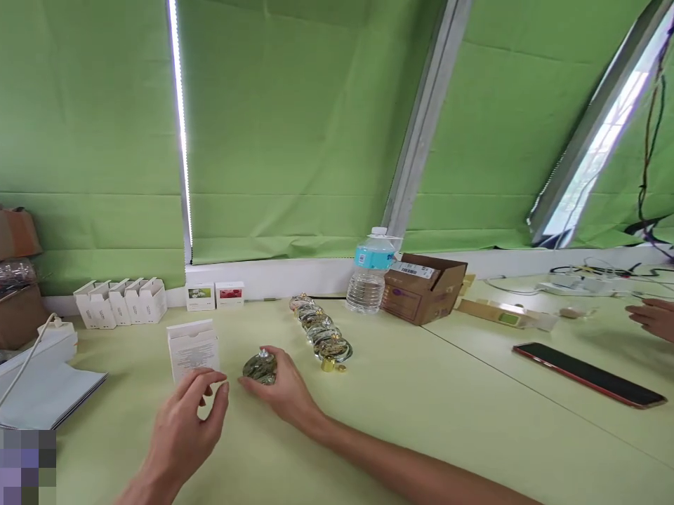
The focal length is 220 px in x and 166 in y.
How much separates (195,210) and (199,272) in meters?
0.25

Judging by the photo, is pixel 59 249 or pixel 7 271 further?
pixel 59 249

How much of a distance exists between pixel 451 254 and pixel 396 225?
13.93 inches

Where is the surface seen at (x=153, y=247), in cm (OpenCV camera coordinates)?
(-46.4, -1.5, 45.3)

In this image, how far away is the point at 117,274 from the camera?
40.9 centimetres

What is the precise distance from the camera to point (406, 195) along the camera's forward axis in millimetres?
874

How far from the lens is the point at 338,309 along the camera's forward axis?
69.7 cm

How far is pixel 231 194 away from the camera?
23.90 inches

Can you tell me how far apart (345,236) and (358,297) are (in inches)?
11.61

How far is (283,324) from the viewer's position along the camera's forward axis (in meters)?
0.56

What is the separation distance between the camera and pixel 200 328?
32.2 cm

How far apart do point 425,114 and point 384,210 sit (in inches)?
14.25

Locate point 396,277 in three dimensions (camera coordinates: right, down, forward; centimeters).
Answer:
(14.2, 8.7, 70.5)

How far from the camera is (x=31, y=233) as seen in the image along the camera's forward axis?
0.29 metres

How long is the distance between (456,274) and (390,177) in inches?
17.36

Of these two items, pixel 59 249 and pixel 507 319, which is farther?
pixel 507 319

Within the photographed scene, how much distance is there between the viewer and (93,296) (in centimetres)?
33.8

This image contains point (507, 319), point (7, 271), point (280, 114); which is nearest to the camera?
point (7, 271)

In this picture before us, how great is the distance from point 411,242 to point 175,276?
0.91 m

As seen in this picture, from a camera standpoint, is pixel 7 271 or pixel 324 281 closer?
pixel 7 271

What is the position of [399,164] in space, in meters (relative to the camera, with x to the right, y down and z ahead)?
(0.180, -0.372, 0.831)

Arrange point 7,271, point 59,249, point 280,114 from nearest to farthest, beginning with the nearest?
point 7,271
point 59,249
point 280,114

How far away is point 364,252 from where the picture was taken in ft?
2.07
